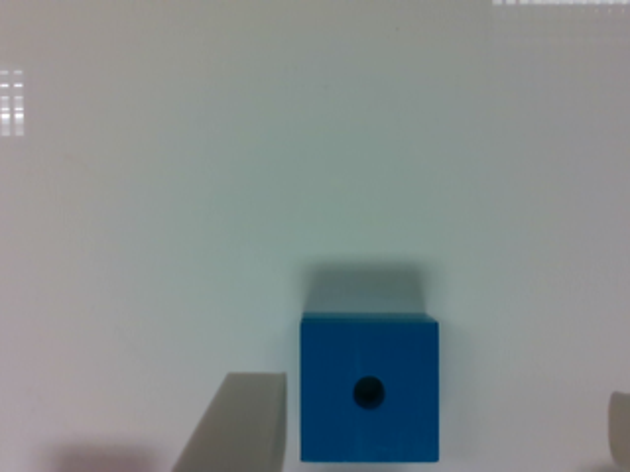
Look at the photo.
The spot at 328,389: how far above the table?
It's 2.9 centimetres up.

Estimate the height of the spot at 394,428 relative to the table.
Its height is 3.0 centimetres.

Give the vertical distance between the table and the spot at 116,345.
Its height is 0.0 centimetres.

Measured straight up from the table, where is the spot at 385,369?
Its height is 2.9 centimetres.

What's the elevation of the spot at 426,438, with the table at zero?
It's 3.0 centimetres up.

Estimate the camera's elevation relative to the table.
The camera is at 32.2 centimetres.

